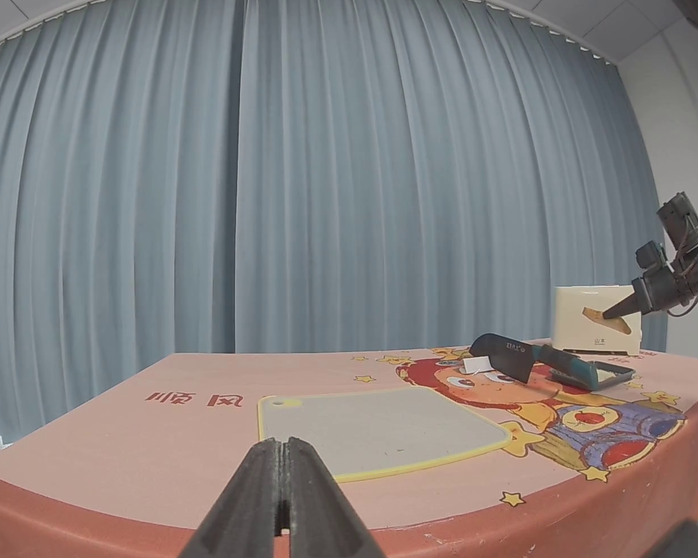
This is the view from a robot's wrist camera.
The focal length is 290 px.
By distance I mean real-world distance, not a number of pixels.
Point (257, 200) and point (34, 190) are 1.21 m apart.
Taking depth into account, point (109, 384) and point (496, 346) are 1.48 m apart.
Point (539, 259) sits 1.48 m from the camera.
